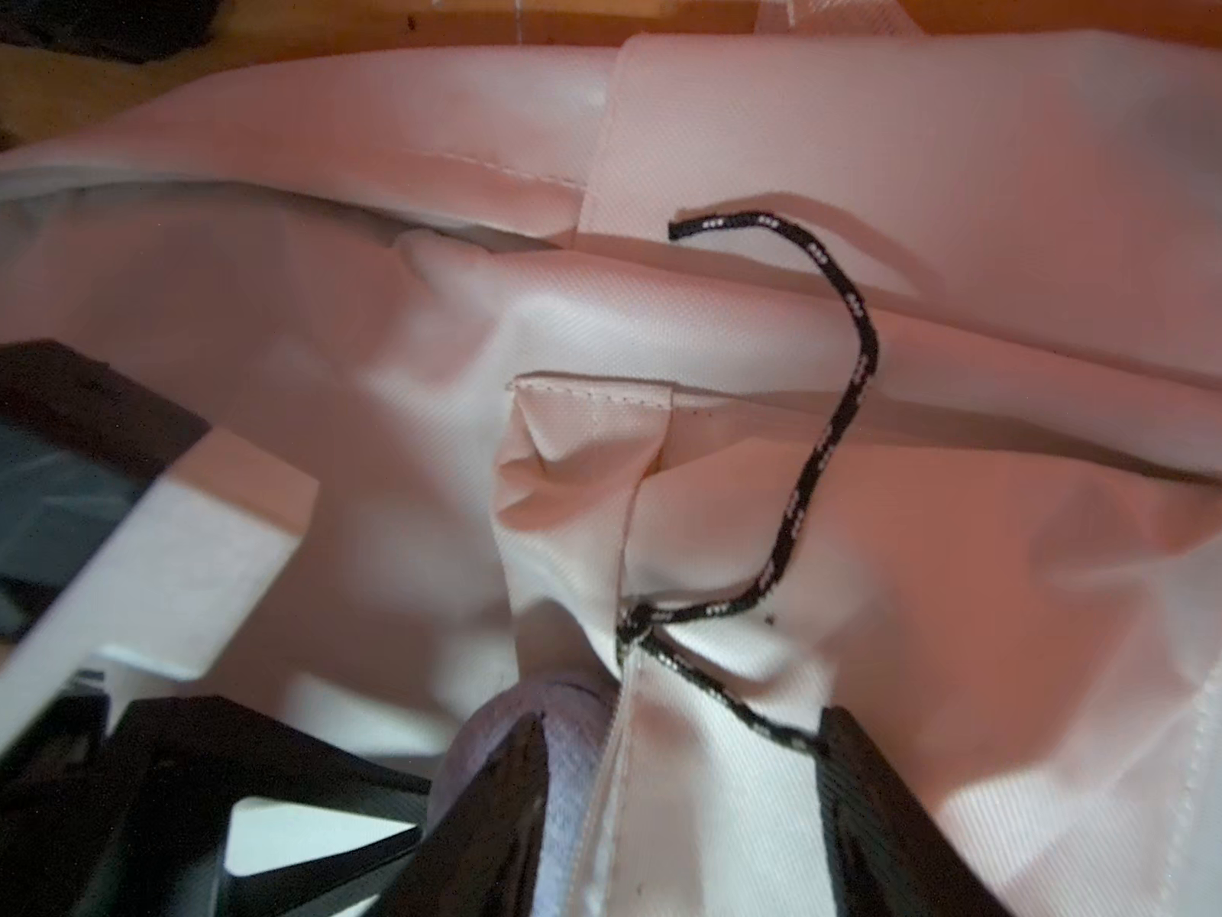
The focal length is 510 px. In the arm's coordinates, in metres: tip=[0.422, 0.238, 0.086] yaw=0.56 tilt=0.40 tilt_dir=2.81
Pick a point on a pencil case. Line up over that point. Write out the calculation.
Pencil case: at (567, 746)
Going straight down, the gripper lands at: (709, 689)
Error right in the image ≈ -0.030 m
Error up in the image ≈ -0.013 m
Image right, in the arm's axes = (cos(yaw), sin(yaw)) = (cos(0.56), sin(0.56)) = (0.847, 0.531)
Image up, in the arm's axes = (-sin(yaw), cos(yaw)) = (-0.531, 0.847)
Move = error right × image right + error up × image up = -0.030 × (0.847, 0.531) + (-0.013) × (-0.531, 0.847) = (-0.019, -0.027) m
Target = tip + move = (0.422, 0.238) + (-0.019, -0.027) = (0.403, 0.211) m
Distance to move = √((-0.019)² + (-0.027)²) = 0.033 m
Lined up already (within 0.02 m)? 0.033 ≥ 0.02, so no
